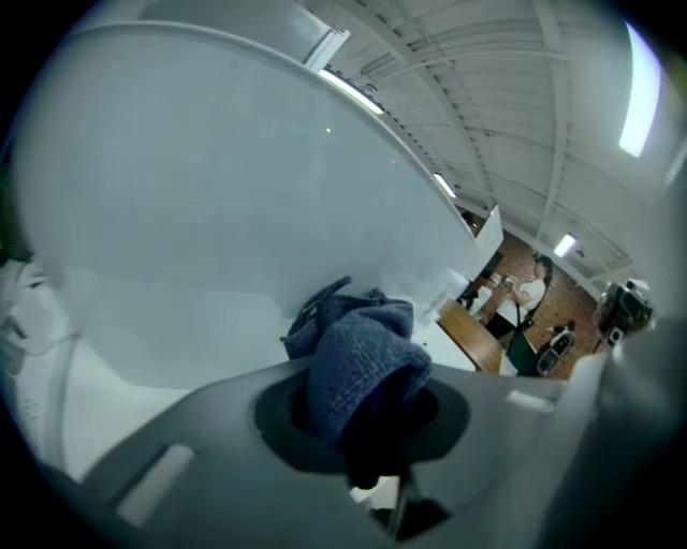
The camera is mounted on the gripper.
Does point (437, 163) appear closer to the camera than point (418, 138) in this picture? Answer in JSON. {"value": false}
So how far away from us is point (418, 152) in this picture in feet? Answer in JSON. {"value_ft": 10.9}
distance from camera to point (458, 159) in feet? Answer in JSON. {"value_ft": 8.7}
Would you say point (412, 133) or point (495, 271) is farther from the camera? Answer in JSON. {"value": "point (495, 271)"}
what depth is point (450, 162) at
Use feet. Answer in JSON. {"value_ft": 9.8}
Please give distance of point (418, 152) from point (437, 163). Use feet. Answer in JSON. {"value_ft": 2.0}
